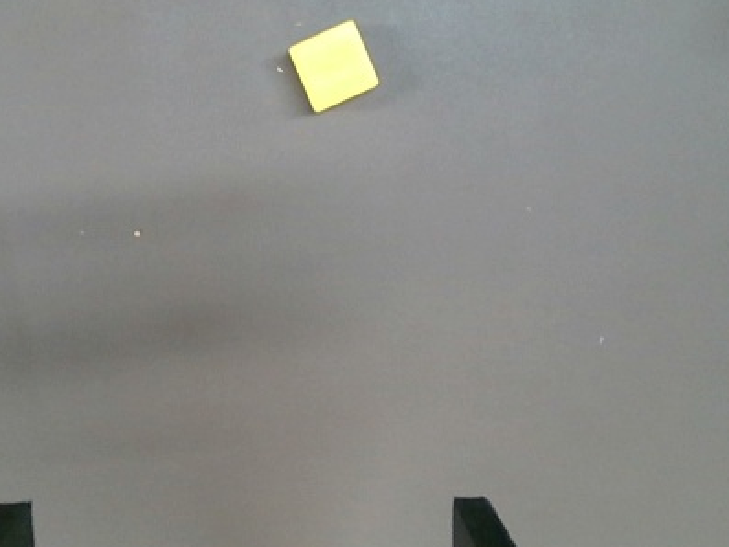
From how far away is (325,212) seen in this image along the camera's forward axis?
0.566 m

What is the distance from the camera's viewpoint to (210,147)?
54.5 cm

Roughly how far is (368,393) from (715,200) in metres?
0.317

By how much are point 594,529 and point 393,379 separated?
23.2 centimetres

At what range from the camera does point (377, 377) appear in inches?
23.83

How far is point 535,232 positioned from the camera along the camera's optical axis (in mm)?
583

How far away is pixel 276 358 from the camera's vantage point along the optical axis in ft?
1.949

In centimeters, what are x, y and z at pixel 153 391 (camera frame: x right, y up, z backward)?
(-18.0, -10.1, -59.4)

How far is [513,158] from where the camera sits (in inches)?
22.31

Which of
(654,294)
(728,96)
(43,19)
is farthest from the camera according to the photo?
(654,294)

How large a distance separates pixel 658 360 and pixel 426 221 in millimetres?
230

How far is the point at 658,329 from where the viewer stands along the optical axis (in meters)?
0.613

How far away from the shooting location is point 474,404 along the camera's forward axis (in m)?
0.618

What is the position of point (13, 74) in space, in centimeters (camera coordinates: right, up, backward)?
(-27.0, 15.4, -51.8)

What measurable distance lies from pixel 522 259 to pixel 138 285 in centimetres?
31.3

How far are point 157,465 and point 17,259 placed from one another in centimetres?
21.4

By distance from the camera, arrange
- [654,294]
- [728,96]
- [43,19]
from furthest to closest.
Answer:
[654,294], [728,96], [43,19]

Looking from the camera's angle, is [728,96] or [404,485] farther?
[404,485]

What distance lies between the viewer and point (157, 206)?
55.3 centimetres

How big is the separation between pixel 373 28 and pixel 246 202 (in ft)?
0.541

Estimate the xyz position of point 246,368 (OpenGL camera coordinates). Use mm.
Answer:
(-100, -80, -595)

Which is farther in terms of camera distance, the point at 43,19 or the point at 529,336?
the point at 529,336

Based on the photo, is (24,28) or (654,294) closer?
(24,28)
